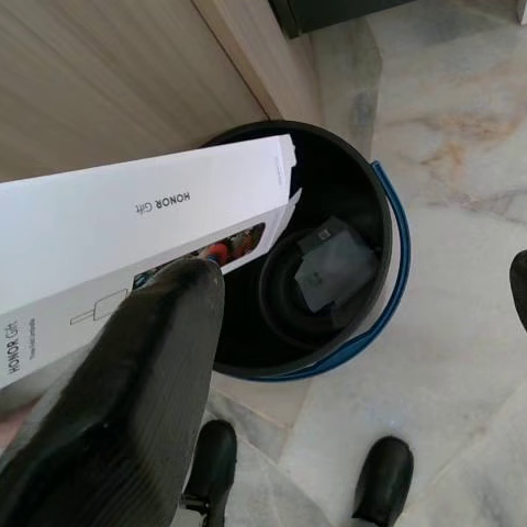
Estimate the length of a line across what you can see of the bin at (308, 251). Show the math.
Physical size ~ 29.5 cm
Edges: (301, 123), (316, 374)
Size in pixels = sqrt((316 - 301)**2 + (374 - 123)**2) = 251 px
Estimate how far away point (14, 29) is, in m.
0.351
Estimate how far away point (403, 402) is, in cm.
66.0
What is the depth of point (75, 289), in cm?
25.1
